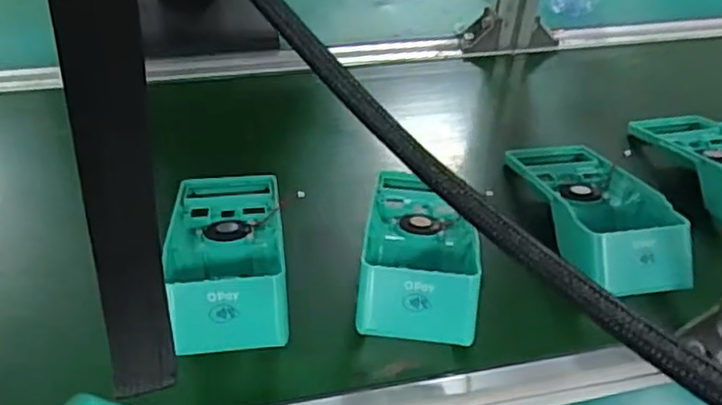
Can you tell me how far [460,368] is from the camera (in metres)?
0.447

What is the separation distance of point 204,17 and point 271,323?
51.8cm

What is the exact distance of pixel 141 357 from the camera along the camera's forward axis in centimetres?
26.6

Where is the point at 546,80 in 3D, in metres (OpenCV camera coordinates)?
(0.212, -0.141, 0.754)

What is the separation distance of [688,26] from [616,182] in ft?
1.227

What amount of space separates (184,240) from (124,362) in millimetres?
223

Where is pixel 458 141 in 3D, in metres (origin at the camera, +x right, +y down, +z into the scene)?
(0.114, -0.072, 0.772)

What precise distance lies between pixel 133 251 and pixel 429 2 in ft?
2.212

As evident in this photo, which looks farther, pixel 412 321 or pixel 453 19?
pixel 453 19

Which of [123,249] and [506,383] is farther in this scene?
[506,383]

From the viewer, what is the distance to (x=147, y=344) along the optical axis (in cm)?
26.7

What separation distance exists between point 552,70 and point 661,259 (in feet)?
1.144

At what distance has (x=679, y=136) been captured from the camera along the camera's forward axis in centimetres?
62.1

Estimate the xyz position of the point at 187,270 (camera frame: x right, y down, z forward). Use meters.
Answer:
(-0.124, 0.049, 0.470)

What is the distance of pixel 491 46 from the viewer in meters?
0.771

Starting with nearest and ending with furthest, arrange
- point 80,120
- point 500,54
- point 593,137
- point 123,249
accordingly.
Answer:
point 80,120 < point 123,249 < point 593,137 < point 500,54

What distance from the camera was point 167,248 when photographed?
1.527ft

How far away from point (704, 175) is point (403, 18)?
41.6cm

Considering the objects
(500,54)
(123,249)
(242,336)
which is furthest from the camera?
(500,54)

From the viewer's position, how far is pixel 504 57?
786mm

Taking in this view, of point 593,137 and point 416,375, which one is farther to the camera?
point 593,137

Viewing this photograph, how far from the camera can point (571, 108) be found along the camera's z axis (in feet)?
2.408

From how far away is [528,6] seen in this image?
2.419ft
